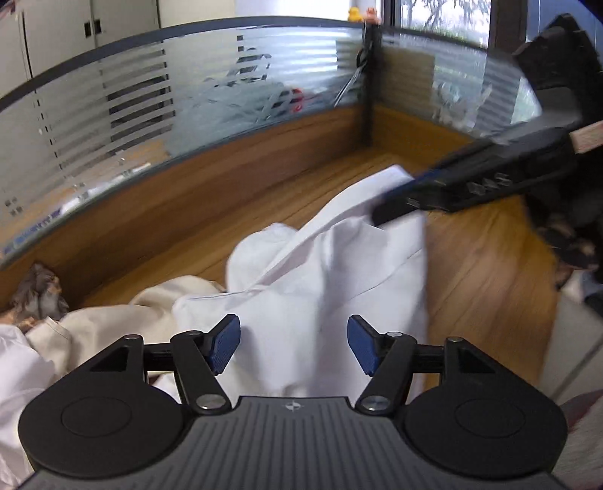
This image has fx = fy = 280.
What distance is pixel (124,140) from the camera at?
=> Approx. 0.328 m
Looking from the camera, how much further away is pixel (451,281) than pixel (489,328)?
=> Approx. 0.065 m
Checking: how far is pixel (470,283) from my camera right now?
=> Approx. 0.375 m
Which is farther from the spot the photo was taken from, pixel (186,144) or pixel (423,113)?
=> Pixel (423,113)
I need to know if pixel (454,284) is closer than 0.9 m to the camera. Yes or no?
=> Yes
How distant is pixel (124,140) from pixel (186,144)?
=> Approx. 0.107 m
